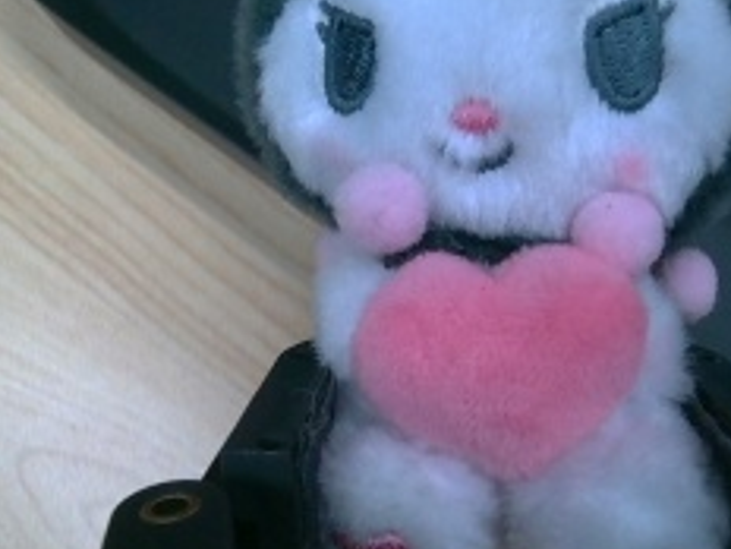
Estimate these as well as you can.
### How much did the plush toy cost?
The photo doesn't show a price, so I can't tell how much it cost.

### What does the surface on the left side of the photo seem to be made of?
Light-coloured wood

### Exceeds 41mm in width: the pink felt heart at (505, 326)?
Nope

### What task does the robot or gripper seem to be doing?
Gripping a plush toy

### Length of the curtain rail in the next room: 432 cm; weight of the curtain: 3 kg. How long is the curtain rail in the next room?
The curtain rail in the next room is 432 cm long.

